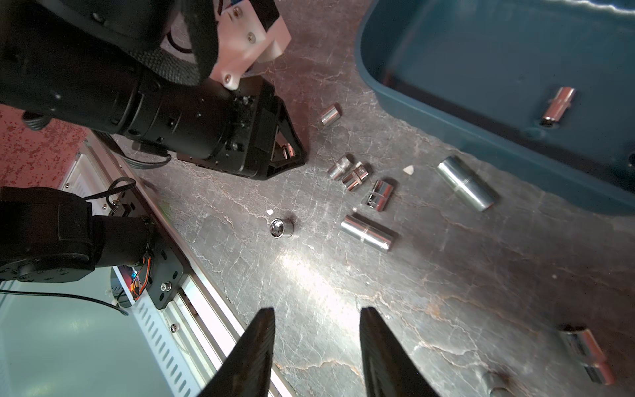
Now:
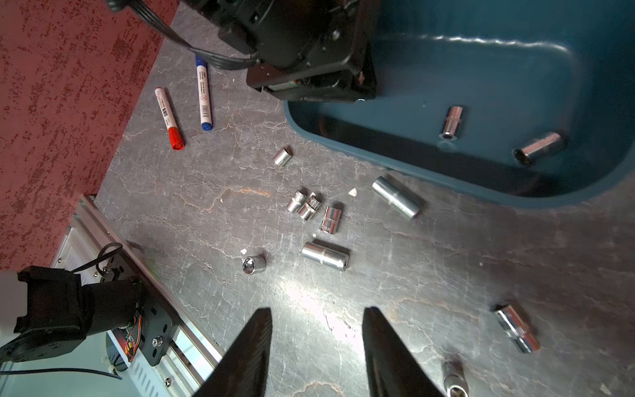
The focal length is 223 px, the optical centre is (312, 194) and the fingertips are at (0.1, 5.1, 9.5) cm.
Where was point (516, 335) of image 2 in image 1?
[587, 362]
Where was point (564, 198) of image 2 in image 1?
out of view
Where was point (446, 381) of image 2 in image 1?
[494, 393]
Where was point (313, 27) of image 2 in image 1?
out of view
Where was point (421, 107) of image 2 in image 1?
[515, 82]
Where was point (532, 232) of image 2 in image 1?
[629, 253]
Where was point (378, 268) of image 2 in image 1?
[426, 258]
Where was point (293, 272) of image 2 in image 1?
[324, 243]
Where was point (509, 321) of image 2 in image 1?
[582, 345]
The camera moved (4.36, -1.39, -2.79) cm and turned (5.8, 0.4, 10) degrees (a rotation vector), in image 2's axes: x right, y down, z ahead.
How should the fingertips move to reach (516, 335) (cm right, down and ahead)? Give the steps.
Match in image 1: (587, 362)
Lens distortion: small
Without the rotation = (587, 362) rotated by (-5.8, -0.4, -10) degrees = (632, 343)
Disparity in x = 632 - 516 = 116 px
Pixels from centre = 632 - 312 = 320 px
Depth = (focal length * move right - pixels from centre * move ahead) / disparity = (223 * 4.36 - 320 * (-2.79)) / 116 = (972.28 - (-892.8)) / 116 = 1865.08 / 116 = 16.1 cm
Right of the camera ~ 14.8 cm
Down from the camera ~ 9.5 cm
Offset = (right, down, depth) - fingertips = (14.8, 9.5, 16.1) - (0.1, 5.1, 9.5) = (14.7, 4.4, 6.6) cm
If I closed now, would that point be between the fingertips? no
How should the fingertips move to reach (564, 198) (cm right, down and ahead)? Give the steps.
Match in image 1: out of view, so can't triangulate
Depth ~ 12.4 cm
Right of the camera = (x - centre x) * depth / focal length = (564 - 312) * 12.4 / 223 = 14.0 cm
Down from the camera = (y - centre y) * depth / focal length = (198 - 194) * 12.4 / 223 = 0.2 cm
Offset = (right, down, depth) - fingertips = (14.0, 0.2, 12.4) - (0.1, 5.1, 9.5) = (13.9, -4.9, 2.9) cm
If I closed now, would that point be between the fingertips? no
